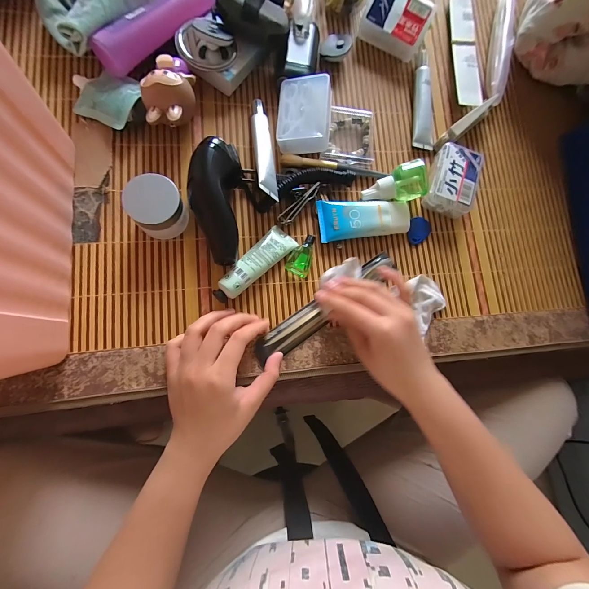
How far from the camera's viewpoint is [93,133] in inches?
12.53

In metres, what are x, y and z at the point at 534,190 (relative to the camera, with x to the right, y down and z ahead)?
(0.327, -0.142, 0.381)

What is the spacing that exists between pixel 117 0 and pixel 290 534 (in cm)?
62.9

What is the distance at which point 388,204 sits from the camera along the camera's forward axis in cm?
34.6

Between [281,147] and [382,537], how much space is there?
491mm

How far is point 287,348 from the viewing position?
0.315 m

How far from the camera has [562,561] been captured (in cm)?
26.0

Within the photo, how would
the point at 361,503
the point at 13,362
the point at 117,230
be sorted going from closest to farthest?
the point at 13,362
the point at 117,230
the point at 361,503

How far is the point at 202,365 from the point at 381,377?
0.179m

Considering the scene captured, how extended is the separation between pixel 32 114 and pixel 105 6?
0.512ft

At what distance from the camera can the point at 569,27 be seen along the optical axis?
35.1cm

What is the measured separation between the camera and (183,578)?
30.9 cm

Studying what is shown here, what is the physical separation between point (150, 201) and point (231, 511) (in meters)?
0.432

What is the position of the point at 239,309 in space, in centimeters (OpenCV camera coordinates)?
(-6.2, 1.7, 31.4)

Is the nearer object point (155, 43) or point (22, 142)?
point (22, 142)

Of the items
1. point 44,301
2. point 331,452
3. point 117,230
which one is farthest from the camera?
point 331,452

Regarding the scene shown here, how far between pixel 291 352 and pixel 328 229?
0.153 meters

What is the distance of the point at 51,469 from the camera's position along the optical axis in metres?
0.302

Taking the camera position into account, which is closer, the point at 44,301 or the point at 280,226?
the point at 44,301

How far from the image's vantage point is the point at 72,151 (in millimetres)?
303

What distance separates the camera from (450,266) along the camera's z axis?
36.5cm

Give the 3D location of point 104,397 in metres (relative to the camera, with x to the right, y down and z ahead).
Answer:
(-0.189, 0.102, 0.278)
